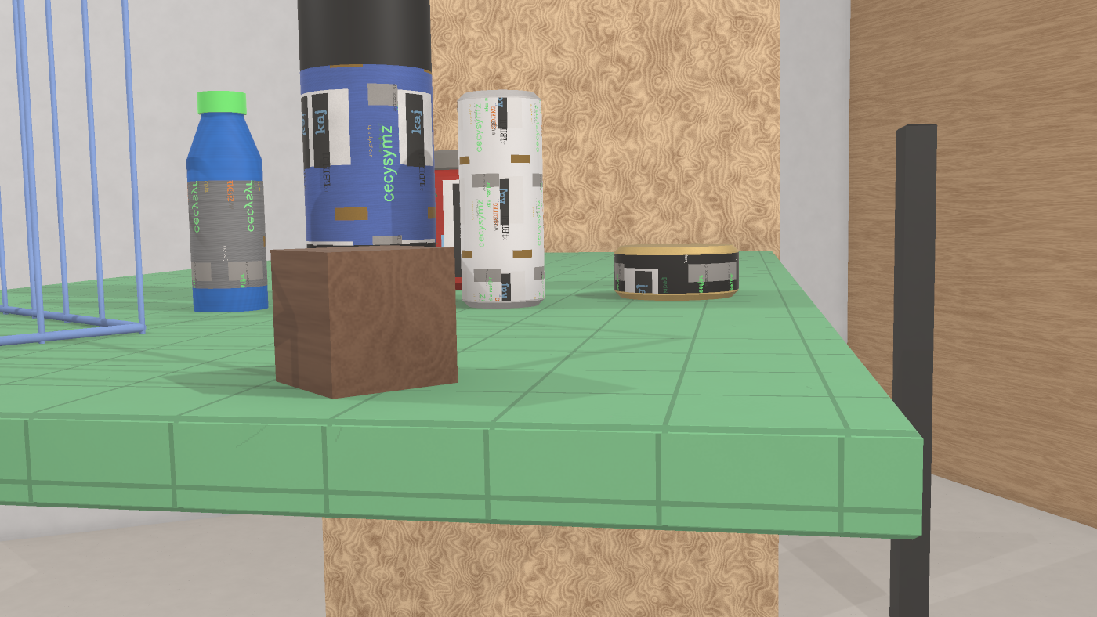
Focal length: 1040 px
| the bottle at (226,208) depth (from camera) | 25 inches |
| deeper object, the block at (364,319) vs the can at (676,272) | the can |
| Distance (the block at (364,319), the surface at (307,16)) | 15 inches |
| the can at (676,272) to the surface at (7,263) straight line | 114 inches |
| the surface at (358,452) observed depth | 12 inches |
